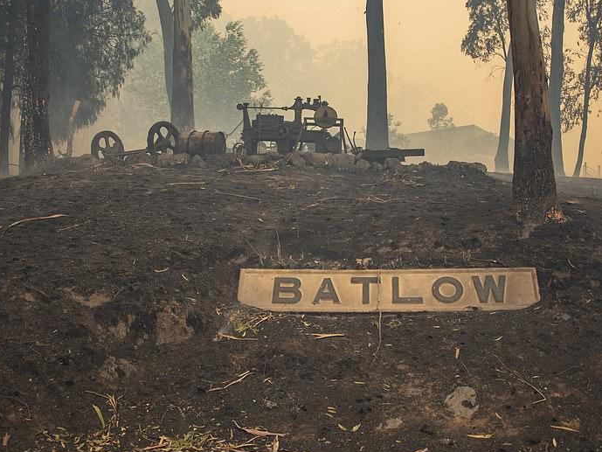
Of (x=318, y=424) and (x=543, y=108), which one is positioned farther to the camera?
(x=543, y=108)

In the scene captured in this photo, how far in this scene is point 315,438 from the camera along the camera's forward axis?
6963 millimetres

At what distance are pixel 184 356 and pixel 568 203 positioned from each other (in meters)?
8.10

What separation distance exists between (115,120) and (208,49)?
1118cm

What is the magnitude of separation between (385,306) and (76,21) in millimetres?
25280

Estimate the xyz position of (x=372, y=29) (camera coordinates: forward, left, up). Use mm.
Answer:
(25687, -2832, 7755)

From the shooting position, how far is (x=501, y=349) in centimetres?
835

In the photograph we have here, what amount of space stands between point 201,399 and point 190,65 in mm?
19200

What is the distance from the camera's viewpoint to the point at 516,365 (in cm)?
805

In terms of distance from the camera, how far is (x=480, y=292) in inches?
376

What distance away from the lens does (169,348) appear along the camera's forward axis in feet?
28.1

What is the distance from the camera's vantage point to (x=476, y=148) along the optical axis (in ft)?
185

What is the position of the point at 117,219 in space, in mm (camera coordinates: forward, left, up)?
(11242, 3148, 119)

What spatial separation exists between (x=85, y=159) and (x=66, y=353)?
37.4 feet

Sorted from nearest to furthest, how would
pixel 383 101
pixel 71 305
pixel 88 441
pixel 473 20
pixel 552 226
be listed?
pixel 88 441
pixel 71 305
pixel 552 226
pixel 383 101
pixel 473 20

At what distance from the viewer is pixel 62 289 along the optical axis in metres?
8.82

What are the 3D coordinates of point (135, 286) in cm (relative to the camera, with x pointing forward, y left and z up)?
(924, 233, -85)

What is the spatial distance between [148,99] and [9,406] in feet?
189

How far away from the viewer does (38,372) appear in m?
7.44

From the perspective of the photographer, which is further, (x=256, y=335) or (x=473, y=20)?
(x=473, y=20)

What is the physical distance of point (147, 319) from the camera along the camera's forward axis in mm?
8785

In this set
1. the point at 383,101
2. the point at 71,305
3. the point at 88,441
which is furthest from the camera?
the point at 383,101
